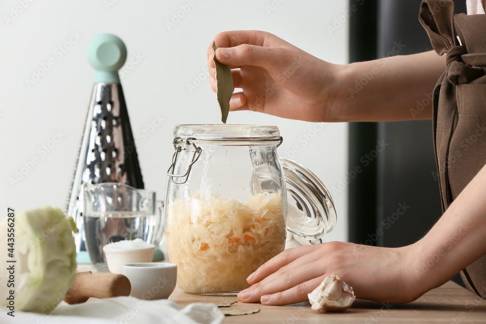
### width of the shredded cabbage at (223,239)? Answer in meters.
0.115 meters

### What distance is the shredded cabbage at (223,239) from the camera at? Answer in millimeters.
640 millimeters

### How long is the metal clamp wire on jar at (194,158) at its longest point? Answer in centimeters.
11.6 centimeters

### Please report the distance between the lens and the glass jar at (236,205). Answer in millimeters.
648 millimeters

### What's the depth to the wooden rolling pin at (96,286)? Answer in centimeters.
57.8 centimeters

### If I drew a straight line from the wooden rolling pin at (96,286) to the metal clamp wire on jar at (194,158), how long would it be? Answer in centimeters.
16.5 centimeters

